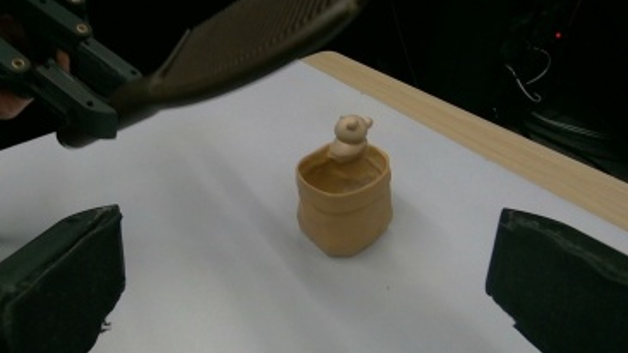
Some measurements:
Along its longest axis, how long is the cup @ x=344, y=197?
=> ~11.6 cm
Grasp planning: width of the cup @ x=344, y=197?
=> ~7.4 cm
Find the depth of the cup @ x=344, y=197.
=> ~27.8 cm
